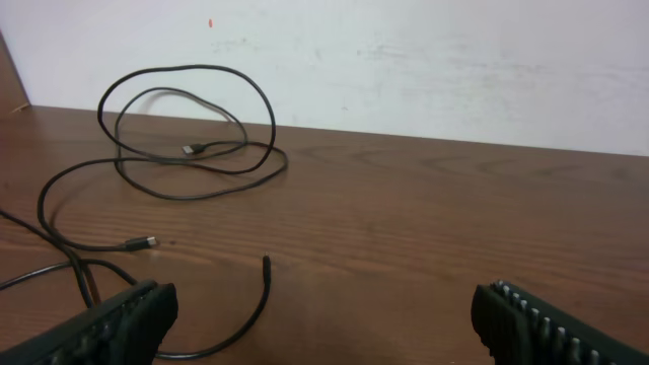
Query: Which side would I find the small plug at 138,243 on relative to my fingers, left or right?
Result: Looks like left.
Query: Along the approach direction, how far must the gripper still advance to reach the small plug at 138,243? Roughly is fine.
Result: Roughly 19 centimetres ahead of the tips.
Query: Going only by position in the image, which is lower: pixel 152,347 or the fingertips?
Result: In the image, pixel 152,347 appears lower than the fingertips.
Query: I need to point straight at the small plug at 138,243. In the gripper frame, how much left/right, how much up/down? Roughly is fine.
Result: It's 19 centimetres to the left and 12 centimetres down.
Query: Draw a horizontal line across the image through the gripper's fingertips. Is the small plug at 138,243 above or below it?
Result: The small plug at 138,243 appears above the gripper's fingertips in the image.
